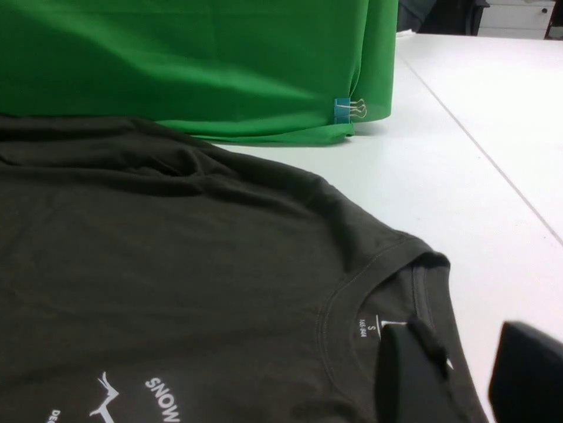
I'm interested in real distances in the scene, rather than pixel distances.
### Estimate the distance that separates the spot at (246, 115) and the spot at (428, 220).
275 millimeters

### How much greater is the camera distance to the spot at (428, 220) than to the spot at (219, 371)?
178 millimeters

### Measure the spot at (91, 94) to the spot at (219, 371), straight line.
453 millimeters

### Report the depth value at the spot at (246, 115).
667 millimeters

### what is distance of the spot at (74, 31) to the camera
613 millimeters

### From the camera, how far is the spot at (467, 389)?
324 millimeters

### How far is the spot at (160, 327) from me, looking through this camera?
361 millimeters

